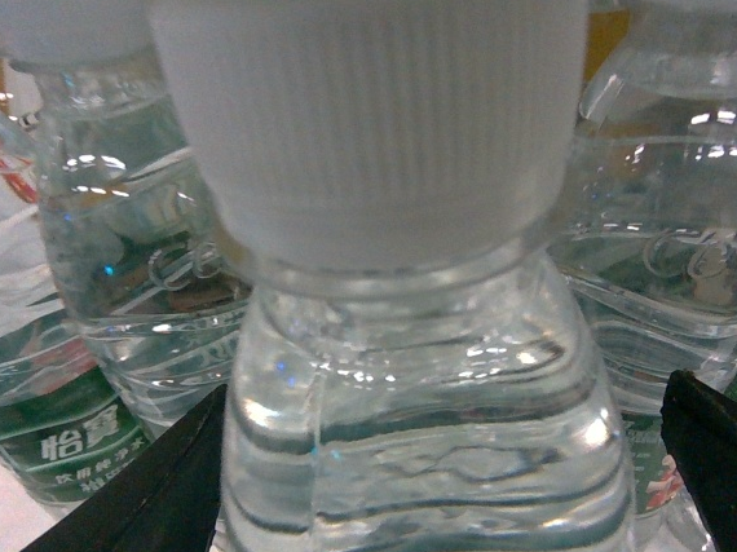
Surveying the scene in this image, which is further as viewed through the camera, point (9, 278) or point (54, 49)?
point (9, 278)

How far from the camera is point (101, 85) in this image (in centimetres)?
11.2

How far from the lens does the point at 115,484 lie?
75 millimetres

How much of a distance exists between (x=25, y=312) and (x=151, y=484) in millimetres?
101

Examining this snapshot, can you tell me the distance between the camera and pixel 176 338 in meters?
0.135

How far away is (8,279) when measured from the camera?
5.64 inches

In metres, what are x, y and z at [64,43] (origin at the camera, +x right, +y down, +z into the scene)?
(-0.059, -0.046, 0.104)

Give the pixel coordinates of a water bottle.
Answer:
(426, 464)

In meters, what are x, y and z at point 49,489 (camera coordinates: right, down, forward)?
(-0.111, 0.074, 0.184)

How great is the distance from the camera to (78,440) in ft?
0.570

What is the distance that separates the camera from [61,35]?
10.3 cm

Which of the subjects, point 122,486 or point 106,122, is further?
point 106,122

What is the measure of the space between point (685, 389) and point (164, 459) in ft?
0.296

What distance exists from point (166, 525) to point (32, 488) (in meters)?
0.145

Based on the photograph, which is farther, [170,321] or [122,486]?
[170,321]

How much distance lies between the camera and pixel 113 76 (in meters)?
0.111

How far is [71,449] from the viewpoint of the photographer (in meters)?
0.175
